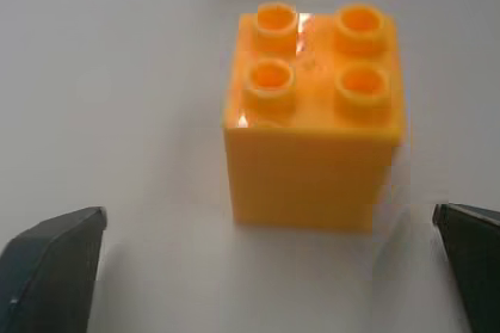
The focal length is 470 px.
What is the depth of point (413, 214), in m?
0.108
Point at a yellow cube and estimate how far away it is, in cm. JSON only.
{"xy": [314, 122], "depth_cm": 8.3}
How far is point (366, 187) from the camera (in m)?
0.092
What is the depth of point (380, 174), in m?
0.088
